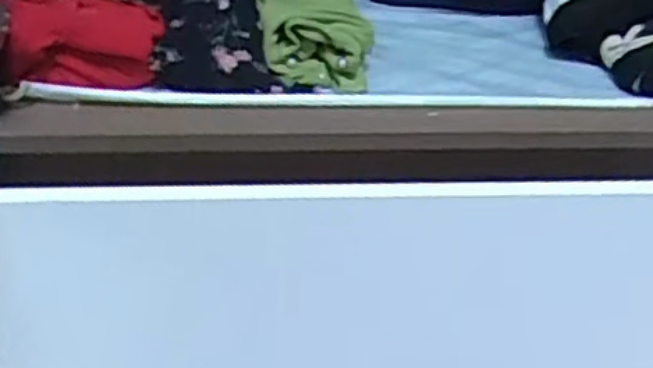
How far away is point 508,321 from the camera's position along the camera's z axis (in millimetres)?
824

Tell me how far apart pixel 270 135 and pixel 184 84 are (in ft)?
0.310

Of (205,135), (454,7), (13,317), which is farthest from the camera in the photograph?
(454,7)

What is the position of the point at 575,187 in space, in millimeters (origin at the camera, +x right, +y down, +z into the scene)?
(220, 3, 746)

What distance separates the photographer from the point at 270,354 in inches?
32.12

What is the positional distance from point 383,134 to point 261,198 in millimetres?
117

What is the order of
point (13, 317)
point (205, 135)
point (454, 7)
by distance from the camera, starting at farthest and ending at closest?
point (454, 7)
point (13, 317)
point (205, 135)

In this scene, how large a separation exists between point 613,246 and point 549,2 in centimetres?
27.3

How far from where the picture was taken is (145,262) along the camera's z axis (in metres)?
0.743

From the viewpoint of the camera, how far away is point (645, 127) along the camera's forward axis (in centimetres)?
75.4

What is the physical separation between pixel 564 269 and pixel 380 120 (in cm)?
23.3

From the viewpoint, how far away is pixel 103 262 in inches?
29.27

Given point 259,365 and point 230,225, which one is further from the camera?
point 259,365

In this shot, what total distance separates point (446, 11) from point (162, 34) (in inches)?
13.78

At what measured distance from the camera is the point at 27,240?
0.714 metres

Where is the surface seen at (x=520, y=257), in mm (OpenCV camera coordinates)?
(179, 67, 783)

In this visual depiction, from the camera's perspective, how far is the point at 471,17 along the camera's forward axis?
93.9 centimetres

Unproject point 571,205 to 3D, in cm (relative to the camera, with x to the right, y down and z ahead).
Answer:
(21.7, 1.9, 74.8)

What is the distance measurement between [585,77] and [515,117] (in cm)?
12.5

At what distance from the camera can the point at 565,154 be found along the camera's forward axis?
74.1 centimetres

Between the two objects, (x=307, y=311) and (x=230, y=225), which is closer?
(x=230, y=225)

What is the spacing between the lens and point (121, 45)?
0.729 m

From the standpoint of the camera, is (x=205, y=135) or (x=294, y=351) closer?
(x=205, y=135)
